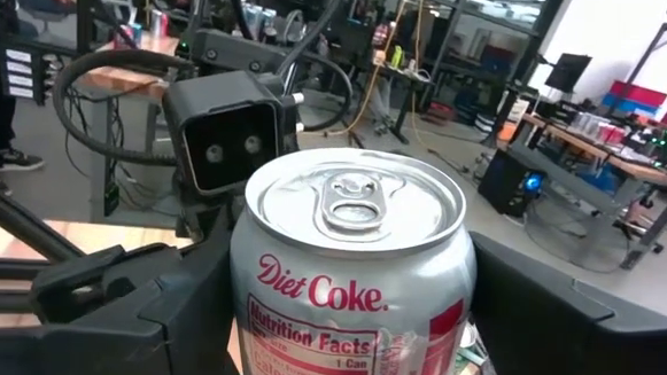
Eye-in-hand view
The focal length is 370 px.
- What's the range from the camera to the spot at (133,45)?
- Approximately 1.371 meters.
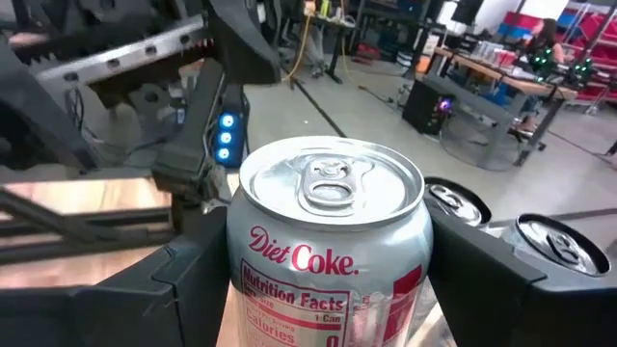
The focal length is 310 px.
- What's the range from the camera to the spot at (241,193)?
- Approximately 0.089 meters.
